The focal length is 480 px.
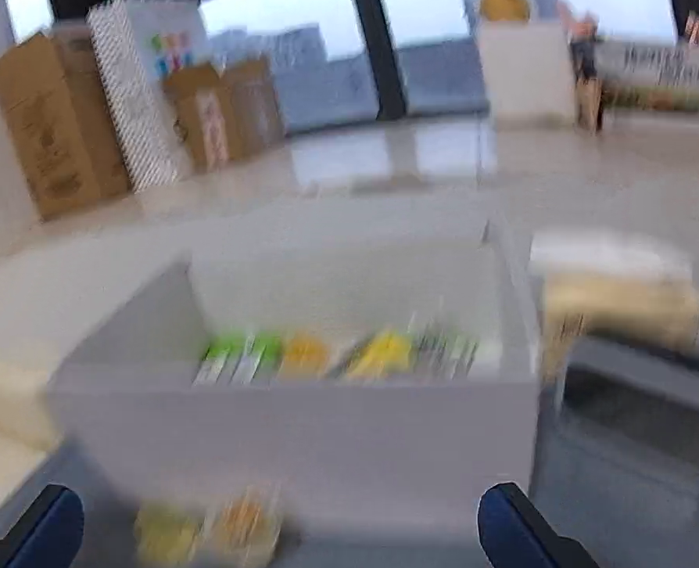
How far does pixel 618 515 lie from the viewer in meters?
0.23

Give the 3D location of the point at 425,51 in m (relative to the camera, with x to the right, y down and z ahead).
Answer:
(0.179, -0.507, 0.954)

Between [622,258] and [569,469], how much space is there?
15.0 centimetres

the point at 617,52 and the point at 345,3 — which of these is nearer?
the point at 617,52

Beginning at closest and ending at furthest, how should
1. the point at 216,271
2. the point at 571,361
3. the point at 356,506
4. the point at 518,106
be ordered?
the point at 356,506
the point at 571,361
the point at 216,271
the point at 518,106

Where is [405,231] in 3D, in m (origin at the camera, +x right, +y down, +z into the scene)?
(0.061, -0.058, 0.522)

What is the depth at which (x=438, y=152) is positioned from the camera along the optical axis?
0.63 meters

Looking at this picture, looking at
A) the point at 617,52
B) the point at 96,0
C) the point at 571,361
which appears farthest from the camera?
the point at 96,0

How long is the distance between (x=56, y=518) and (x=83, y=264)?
0.70 meters

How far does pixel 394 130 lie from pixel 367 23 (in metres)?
0.28

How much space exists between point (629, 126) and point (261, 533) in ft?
2.52

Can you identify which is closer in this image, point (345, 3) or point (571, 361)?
point (571, 361)

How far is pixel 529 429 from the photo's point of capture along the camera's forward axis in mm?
200

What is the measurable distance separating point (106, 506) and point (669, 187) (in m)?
0.60

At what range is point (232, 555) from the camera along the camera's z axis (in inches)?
8.93

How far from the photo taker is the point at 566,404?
11.67 inches

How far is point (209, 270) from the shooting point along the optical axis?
0.43 meters

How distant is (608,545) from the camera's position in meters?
0.21

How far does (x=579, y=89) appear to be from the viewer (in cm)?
69.0

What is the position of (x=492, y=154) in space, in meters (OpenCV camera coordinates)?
(0.182, -0.164, 0.573)

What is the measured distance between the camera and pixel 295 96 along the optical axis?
106.4 cm

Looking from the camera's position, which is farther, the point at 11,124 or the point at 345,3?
the point at 345,3

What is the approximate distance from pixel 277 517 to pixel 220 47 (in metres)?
1.09
